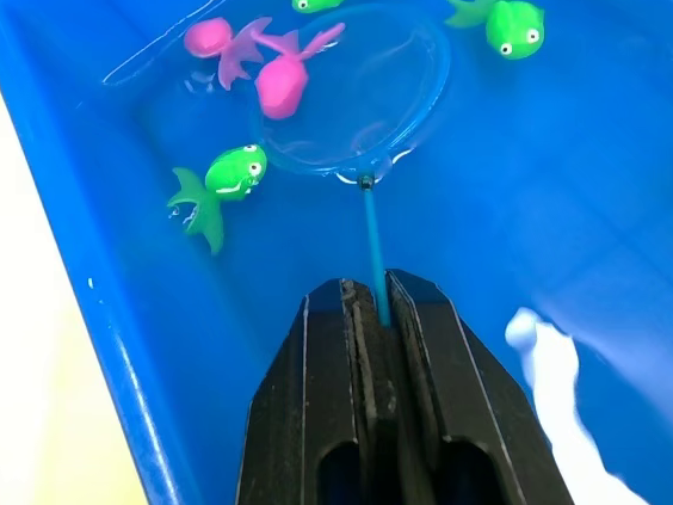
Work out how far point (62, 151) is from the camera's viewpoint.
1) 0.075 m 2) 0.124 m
2
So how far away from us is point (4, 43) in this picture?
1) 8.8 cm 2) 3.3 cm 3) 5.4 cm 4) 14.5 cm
4
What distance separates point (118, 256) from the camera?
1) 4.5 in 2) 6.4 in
1
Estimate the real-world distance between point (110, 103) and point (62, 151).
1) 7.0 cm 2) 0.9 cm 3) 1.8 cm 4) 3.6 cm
1
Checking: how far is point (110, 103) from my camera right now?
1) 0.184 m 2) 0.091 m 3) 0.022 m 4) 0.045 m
1
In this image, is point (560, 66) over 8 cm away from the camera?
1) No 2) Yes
2
